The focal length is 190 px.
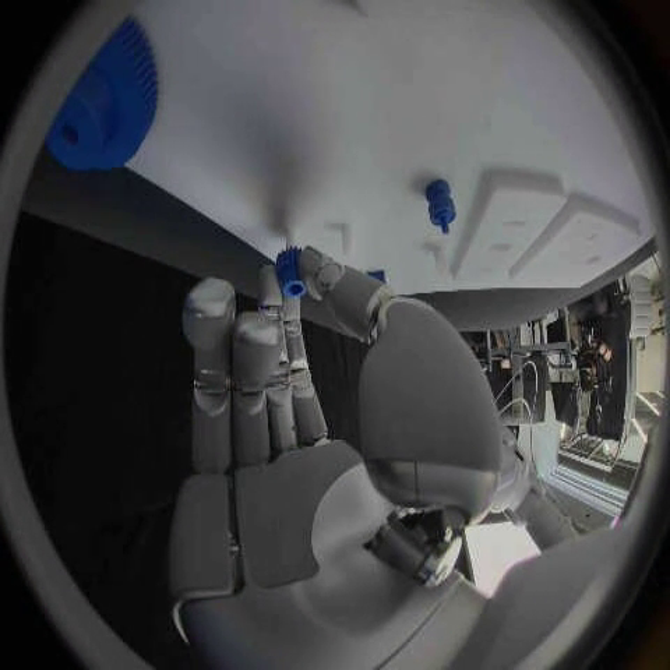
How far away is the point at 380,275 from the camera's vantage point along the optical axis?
177 millimetres

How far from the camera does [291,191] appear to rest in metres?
0.091

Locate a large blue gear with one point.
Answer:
(103, 98)

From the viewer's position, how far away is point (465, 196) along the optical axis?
7.7cm

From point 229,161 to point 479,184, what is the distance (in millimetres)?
125

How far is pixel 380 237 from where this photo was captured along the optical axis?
0.128 m

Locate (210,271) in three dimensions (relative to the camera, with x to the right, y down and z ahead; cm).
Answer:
(-14.9, -6.3, 20.3)

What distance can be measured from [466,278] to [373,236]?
0.119 metres

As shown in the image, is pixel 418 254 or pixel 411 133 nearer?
pixel 411 133

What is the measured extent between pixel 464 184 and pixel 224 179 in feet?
0.412

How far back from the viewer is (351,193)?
9.2 cm

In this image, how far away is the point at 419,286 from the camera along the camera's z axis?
20.8 cm

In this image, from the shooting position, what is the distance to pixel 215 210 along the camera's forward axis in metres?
0.098

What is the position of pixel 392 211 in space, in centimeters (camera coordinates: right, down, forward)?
(3.8, -5.9, 10.1)

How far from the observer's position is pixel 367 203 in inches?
3.82

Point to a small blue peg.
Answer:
(440, 203)

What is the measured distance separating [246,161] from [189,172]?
34 millimetres

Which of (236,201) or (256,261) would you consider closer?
(236,201)

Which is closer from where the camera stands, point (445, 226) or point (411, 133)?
point (411, 133)
